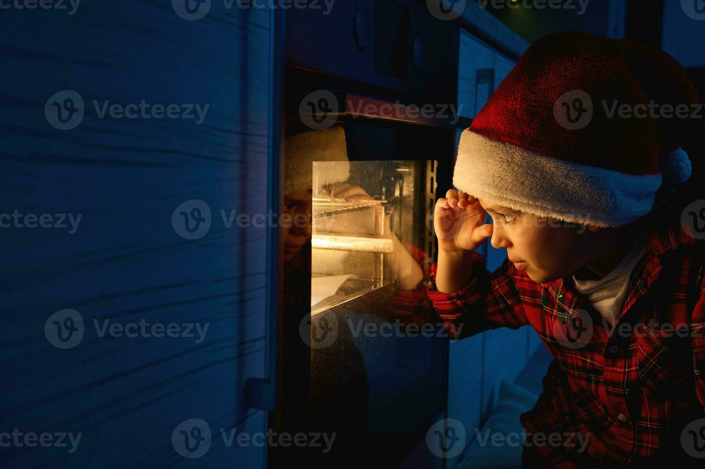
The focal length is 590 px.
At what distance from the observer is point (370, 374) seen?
0.94 meters

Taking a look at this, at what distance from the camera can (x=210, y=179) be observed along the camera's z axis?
58 centimetres

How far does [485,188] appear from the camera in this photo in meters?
0.74

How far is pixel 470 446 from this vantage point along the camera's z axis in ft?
4.91

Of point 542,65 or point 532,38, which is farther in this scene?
point 532,38

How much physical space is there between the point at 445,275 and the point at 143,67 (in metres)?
0.66

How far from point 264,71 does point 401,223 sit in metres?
0.49

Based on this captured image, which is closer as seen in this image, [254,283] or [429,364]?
[254,283]

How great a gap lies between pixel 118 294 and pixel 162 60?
0.67 ft

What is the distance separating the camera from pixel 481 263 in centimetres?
107

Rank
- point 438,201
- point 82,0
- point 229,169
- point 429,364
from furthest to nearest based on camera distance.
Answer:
point 429,364
point 438,201
point 229,169
point 82,0

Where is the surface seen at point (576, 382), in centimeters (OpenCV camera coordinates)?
(38, 25, 101)

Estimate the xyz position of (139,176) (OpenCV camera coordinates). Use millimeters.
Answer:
(-178, -49, 492)

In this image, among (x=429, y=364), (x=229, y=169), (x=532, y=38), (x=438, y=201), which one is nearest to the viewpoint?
(x=229, y=169)

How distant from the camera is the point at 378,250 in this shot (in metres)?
1.02

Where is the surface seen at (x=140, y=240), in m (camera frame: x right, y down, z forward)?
(-0.18, 0.01, 0.50)

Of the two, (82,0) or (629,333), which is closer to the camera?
(82,0)

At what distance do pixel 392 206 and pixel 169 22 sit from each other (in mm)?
579

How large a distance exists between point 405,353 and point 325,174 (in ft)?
1.42

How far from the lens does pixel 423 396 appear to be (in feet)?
3.71

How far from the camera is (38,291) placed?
16.3 inches

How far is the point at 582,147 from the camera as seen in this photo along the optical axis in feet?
2.27

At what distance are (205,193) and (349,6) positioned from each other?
34cm
